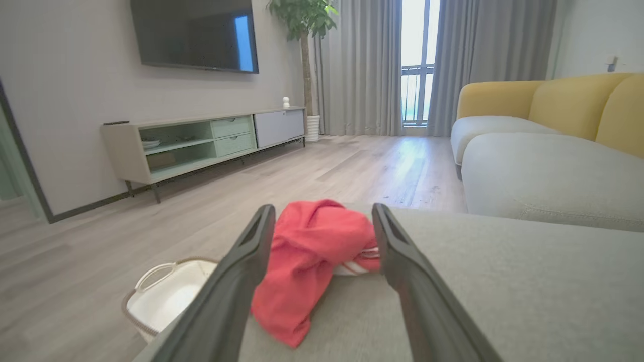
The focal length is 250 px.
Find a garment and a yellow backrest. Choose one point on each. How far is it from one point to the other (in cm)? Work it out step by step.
Garment: pixel (325, 233), depth ≈ 25.0 cm
Yellow backrest: pixel (569, 101), depth ≈ 150.3 cm
Difference across the image ≈ 170.8 cm
Depth difference = 150.3 - 25.0 = 125.3 cm
Straight-line distance = sqrt(difference across the image^2 + depth difference^2) = sqrt(170.8^2 + 125.3^2) = 211.8 cm
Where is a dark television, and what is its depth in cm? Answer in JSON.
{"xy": [195, 33], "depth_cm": 193.1}
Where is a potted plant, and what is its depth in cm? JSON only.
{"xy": [303, 14], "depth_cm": 280.6}
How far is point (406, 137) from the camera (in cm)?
349.6
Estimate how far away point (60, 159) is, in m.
1.38
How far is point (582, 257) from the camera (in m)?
0.29
